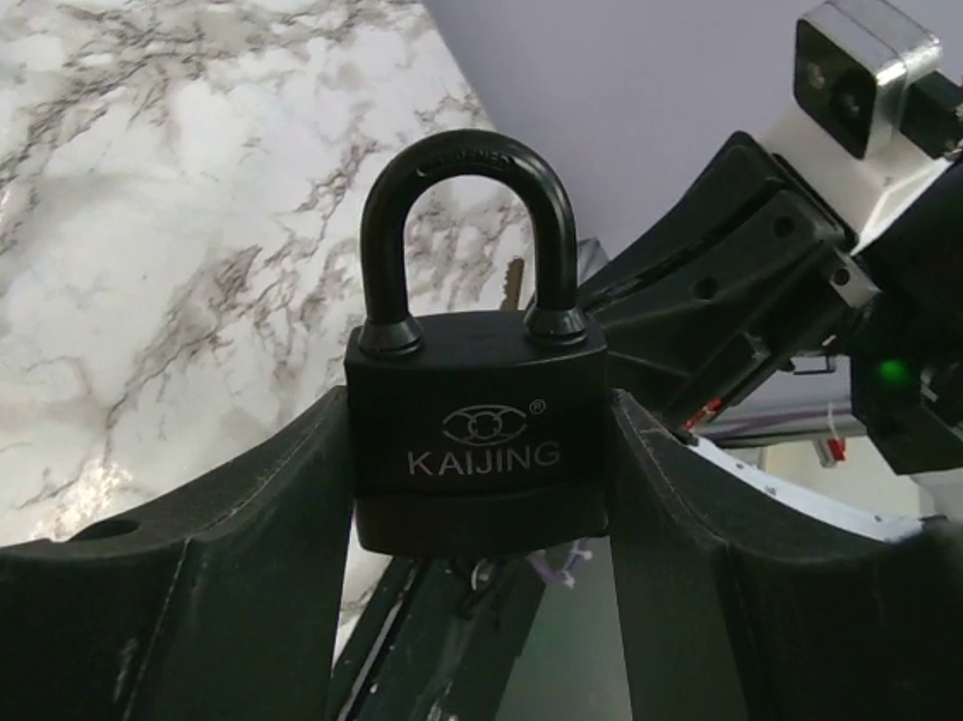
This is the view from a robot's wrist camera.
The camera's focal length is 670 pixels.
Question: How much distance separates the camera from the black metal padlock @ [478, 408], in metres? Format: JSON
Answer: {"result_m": 0.129}

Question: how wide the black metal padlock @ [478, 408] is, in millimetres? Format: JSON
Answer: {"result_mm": 52}

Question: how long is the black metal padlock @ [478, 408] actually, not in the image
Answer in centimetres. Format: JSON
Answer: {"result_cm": 8.4}

